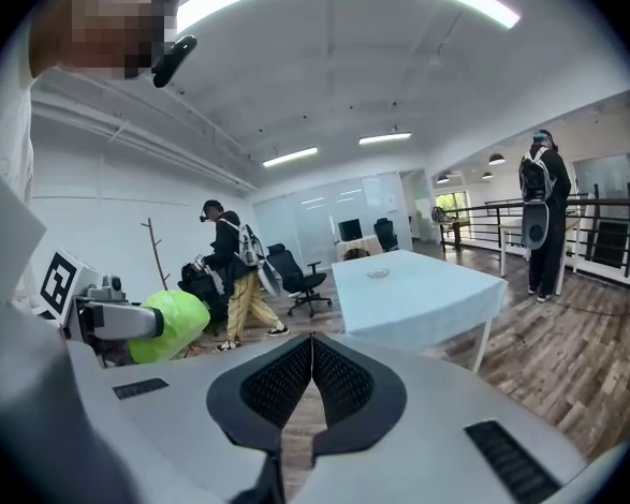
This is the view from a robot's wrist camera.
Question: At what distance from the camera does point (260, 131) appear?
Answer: 123.1in

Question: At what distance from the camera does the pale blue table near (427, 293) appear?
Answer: 26.1in

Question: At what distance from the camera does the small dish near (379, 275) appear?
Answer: 41.1in

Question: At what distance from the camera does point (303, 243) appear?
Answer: 180.8in

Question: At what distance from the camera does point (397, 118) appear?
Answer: 125.7in

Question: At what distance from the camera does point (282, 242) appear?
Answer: 182.4in

